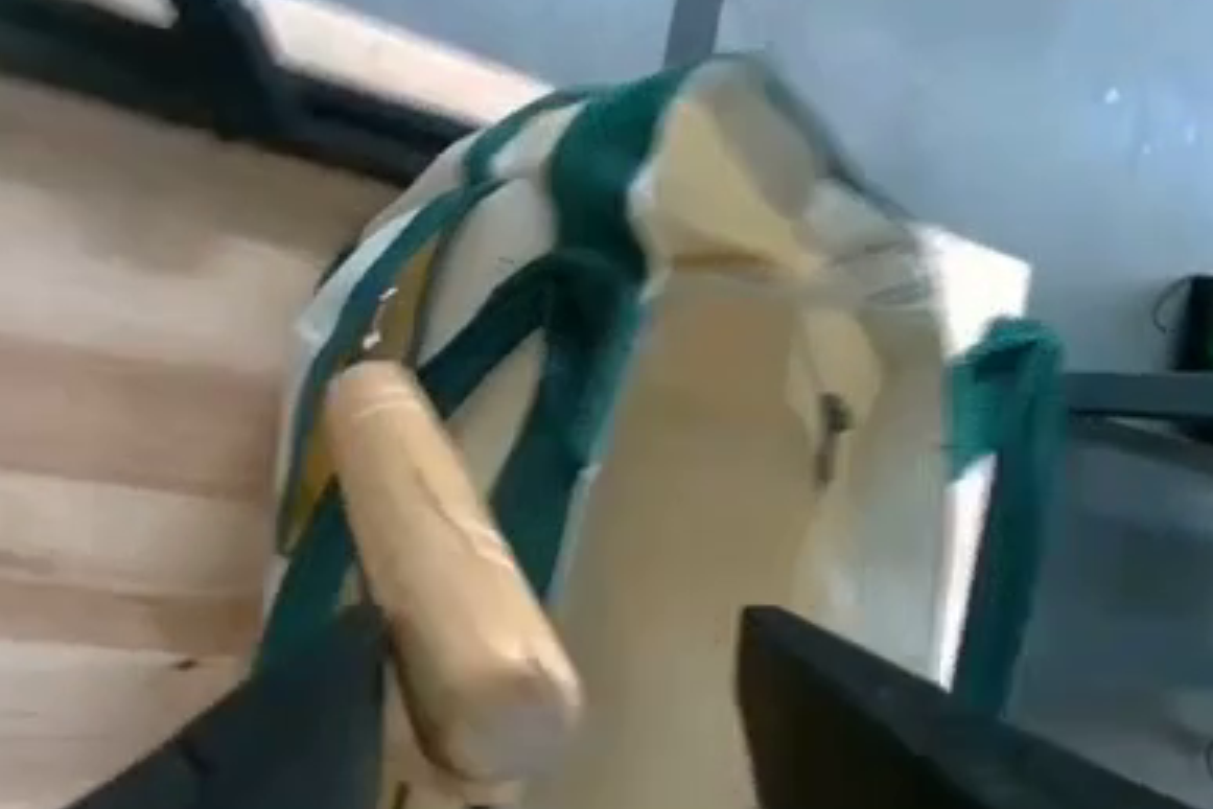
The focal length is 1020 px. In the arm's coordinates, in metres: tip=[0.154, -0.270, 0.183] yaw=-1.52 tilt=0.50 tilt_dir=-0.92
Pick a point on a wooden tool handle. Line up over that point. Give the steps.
Wooden tool handle: at (440, 569)
Spot straight below the gripper: (238, 477)
Error right in the picture ~ -0.014 m (as if seen from straight overhead; perspective puts the point's pixel right of the landing spot)
Error up in the picture ~ 0.008 m (as if seen from straight overhead; perspective puts the point's pixel below the landing spot)
Picture right, in the arm's axes = (cos(yaw), sin(yaw)) = (cos(-1.52), sin(-1.52)) = (0.051, -0.999)
Picture up, in the arm's axes = (-sin(yaw), cos(yaw)) = (0.999, 0.051)
Move = error right * picture right + error up * picture up = -0.014 * (0.051, -0.999) + 0.008 * (0.999, 0.051) = (0.007, 0.014) m
New position = tip + move = (0.154, -0.270) + (0.007, 0.014) = (0.161, -0.256) m
Length of the move = sqrt(0.007**2 + 0.014**2) = 0.016 m
Lined up before the move (within 0.02 m)? 0.016 < 0.02, so yes
